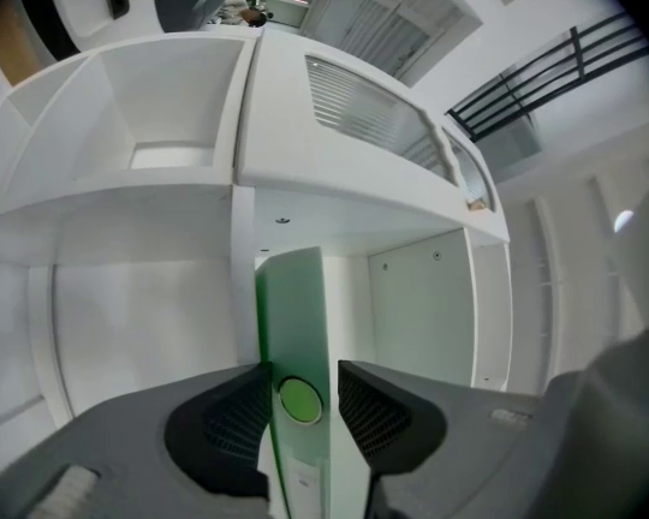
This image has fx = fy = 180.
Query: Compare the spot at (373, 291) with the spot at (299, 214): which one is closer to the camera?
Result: The spot at (299, 214).
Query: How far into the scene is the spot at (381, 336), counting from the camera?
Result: About 421 millimetres.
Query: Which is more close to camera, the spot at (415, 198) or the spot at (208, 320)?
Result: The spot at (415, 198).
